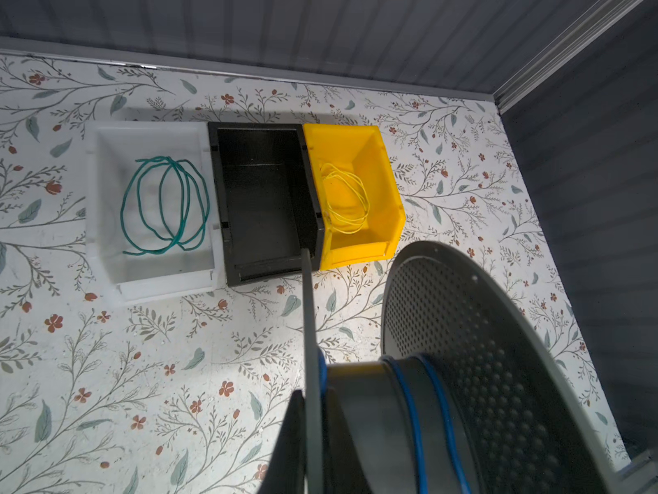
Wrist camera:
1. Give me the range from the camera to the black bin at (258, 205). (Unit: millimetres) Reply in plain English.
The black bin at (258, 205) is at a depth of 397 mm.
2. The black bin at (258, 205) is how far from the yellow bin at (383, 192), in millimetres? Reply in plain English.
From the yellow bin at (383, 192) to the black bin at (258, 205) it is 183 mm.
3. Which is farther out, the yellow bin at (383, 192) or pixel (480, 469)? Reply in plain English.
Between the yellow bin at (383, 192) and pixel (480, 469), the object deeper in the scene is the yellow bin at (383, 192).
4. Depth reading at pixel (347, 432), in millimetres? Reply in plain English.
The depth of pixel (347, 432) is 74 mm.
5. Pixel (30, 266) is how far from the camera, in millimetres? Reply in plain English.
Judging by eye, pixel (30, 266) is 286 mm from the camera.
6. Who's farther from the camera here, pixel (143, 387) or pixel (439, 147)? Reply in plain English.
Between pixel (143, 387) and pixel (439, 147), the object deeper in the scene is pixel (439, 147).
